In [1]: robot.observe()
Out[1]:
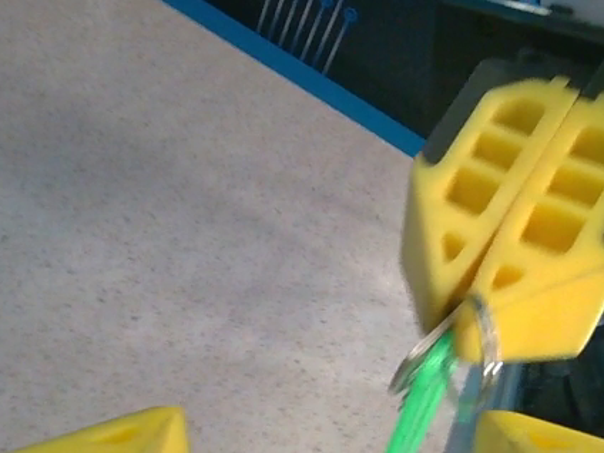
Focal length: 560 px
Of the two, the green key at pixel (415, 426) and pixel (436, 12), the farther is pixel (436, 12).
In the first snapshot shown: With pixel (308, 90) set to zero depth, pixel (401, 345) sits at -21.0 cm.
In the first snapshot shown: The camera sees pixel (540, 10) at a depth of 15.4 cm.
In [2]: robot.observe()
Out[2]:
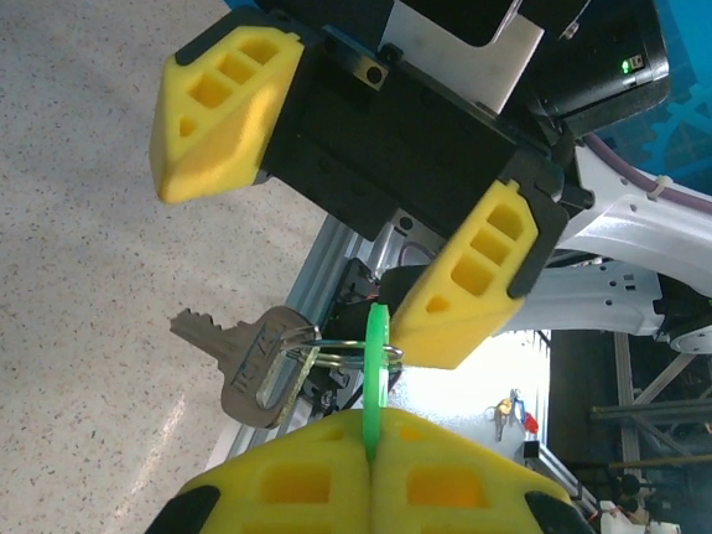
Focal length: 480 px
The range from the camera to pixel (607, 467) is 289.5 cm.
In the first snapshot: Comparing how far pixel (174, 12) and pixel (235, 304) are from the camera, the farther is pixel (174, 12).
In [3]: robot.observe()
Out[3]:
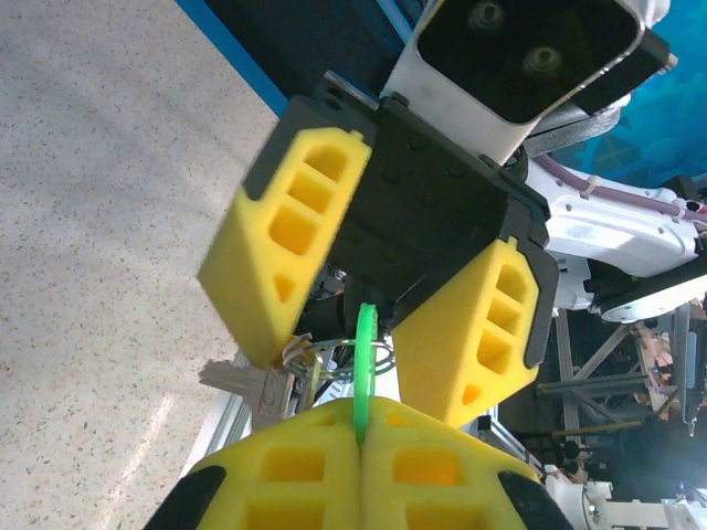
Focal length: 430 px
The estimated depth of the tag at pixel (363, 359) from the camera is 8.4 cm.
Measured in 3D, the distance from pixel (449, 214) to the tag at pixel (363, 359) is 8.4 cm.
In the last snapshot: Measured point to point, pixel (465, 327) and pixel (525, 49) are 7.6 cm apart.
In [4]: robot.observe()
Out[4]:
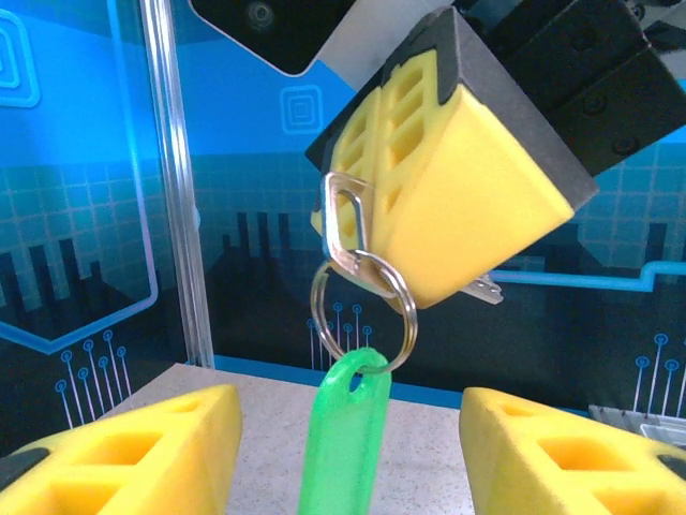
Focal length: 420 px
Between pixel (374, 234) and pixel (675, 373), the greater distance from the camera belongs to pixel (675, 373).
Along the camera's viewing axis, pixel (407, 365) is 74.5 cm out.
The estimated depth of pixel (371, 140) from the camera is 10.0 cm.
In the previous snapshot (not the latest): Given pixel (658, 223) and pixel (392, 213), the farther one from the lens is pixel (658, 223).
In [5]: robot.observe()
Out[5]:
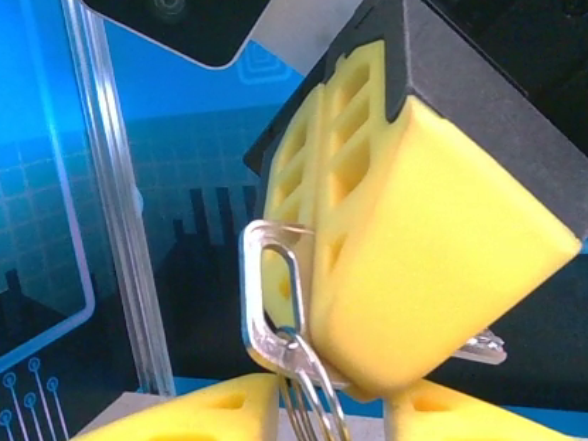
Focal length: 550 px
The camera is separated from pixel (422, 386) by 8.3 cm.
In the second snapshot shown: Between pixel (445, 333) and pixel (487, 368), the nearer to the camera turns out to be pixel (445, 333).
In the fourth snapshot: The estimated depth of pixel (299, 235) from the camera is 75.1 cm.
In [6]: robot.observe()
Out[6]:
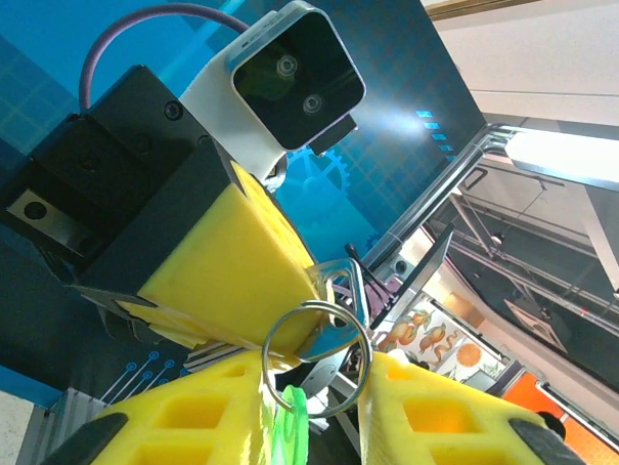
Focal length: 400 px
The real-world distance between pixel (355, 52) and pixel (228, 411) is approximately 72.0 cm.
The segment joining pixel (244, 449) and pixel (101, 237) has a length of 10.3 cm.
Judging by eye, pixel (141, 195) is 13.8 cm from the camera.
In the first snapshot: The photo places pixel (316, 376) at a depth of 48.6 cm.
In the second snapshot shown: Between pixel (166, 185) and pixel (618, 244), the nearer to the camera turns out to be pixel (166, 185).
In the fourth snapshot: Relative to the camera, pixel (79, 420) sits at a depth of 64.2 cm.
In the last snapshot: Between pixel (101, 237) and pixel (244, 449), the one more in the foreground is pixel (244, 449).
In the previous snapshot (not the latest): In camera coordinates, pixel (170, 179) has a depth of 80.9 cm.
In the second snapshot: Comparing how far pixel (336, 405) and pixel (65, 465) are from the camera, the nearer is pixel (65, 465).
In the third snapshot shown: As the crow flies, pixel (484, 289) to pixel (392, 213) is 4.9 cm.
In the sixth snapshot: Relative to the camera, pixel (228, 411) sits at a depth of 6.6 cm.
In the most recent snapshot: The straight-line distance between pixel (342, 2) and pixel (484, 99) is 267.9 cm.
